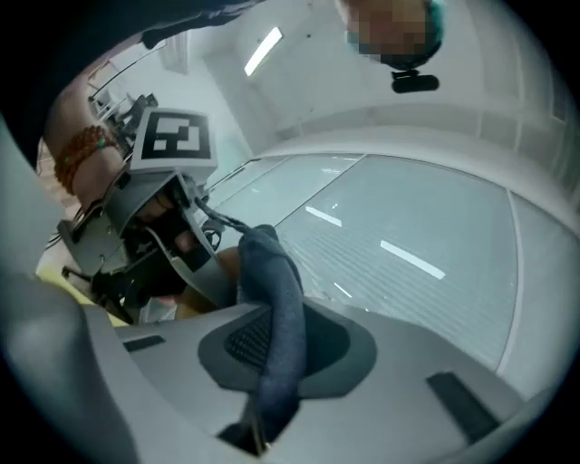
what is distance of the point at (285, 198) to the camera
Approx. 94.5 cm
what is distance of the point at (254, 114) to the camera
Approx. 281.4 cm
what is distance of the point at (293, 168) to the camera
Approx. 136.7 cm
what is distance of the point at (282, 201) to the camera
Approx. 93.2 cm
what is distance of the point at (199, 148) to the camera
Approx. 9.1 cm
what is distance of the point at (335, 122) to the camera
Approx. 191.4 cm
